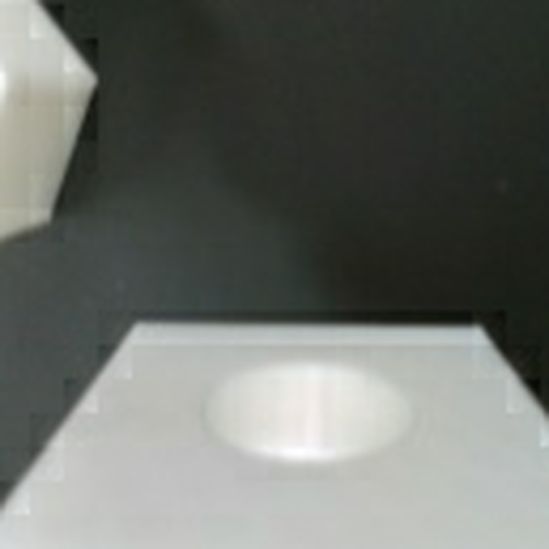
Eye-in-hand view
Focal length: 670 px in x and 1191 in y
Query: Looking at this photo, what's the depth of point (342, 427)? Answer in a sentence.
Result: Along the camera's viewing axis, point (342, 427) is 8.7 cm out.
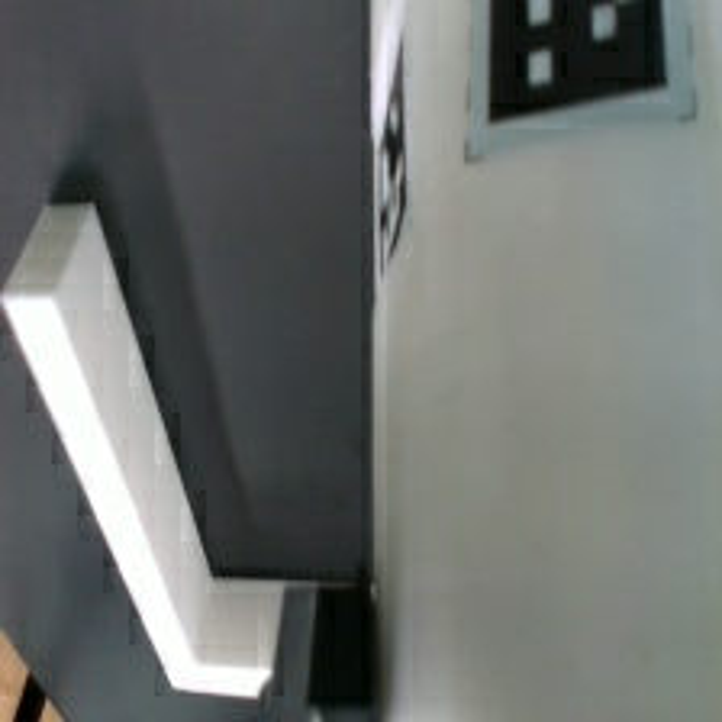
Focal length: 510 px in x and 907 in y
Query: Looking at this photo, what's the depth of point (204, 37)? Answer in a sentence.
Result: Along the camera's viewing axis, point (204, 37) is 16.6 cm out.
